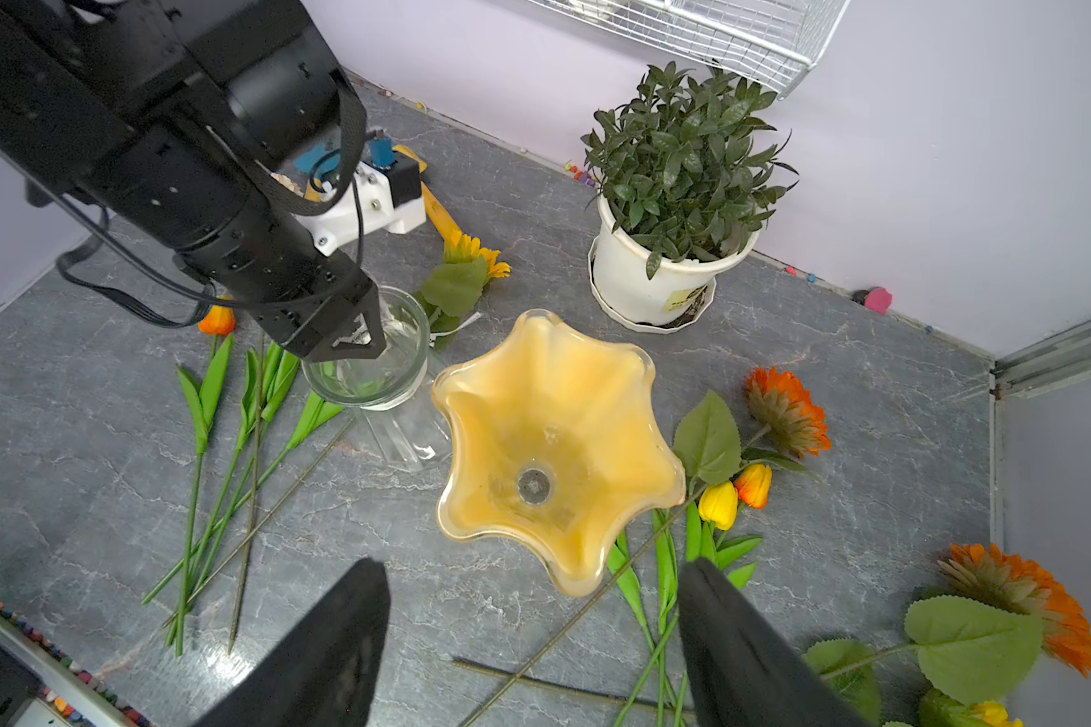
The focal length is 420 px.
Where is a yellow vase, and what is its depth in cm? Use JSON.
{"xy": [574, 382], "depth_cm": 29.1}
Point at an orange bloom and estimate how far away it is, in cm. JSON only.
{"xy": [780, 400], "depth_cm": 44.1}
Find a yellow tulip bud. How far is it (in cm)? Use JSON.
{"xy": [717, 505], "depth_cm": 42.3}
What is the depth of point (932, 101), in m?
0.40
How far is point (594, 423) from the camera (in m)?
0.29
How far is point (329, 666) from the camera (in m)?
0.07
